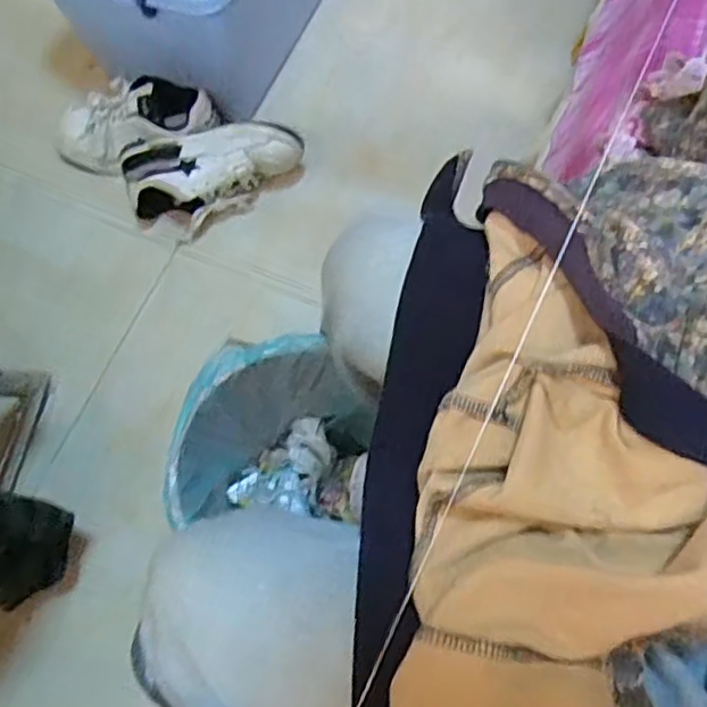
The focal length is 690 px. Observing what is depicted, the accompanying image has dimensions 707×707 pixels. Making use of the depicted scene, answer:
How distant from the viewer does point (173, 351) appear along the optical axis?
1.05 meters

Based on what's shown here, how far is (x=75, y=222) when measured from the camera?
106.4cm

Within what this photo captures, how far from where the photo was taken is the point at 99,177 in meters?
1.08

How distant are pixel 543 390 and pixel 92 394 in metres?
0.78

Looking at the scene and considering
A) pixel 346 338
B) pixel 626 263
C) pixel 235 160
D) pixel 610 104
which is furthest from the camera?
pixel 235 160

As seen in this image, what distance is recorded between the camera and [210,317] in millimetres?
1049

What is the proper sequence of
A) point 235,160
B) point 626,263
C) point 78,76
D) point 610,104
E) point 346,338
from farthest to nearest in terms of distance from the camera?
point 78,76
point 235,160
point 610,104
point 346,338
point 626,263

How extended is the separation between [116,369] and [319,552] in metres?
0.69

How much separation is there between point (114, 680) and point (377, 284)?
0.77 m

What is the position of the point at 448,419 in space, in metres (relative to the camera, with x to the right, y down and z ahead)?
(0.050, 0.035, 0.364)

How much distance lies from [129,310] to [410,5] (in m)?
0.69

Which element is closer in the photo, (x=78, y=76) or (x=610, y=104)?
(x=610, y=104)

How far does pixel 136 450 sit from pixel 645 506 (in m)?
0.79

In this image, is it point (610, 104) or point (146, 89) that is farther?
point (146, 89)

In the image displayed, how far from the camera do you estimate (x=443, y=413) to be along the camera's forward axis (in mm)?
366

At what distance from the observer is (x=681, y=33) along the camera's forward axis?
61.7 centimetres

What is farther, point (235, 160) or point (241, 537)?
point (235, 160)

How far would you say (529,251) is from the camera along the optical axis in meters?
0.41

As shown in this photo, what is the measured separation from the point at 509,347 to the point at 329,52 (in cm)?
92.7

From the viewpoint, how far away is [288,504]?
0.82 m

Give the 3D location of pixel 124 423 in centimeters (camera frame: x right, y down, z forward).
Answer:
(-32.8, 10.0, 99.4)

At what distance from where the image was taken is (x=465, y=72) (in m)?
1.19

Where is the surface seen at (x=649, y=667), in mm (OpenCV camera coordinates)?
(155, 165, 365)
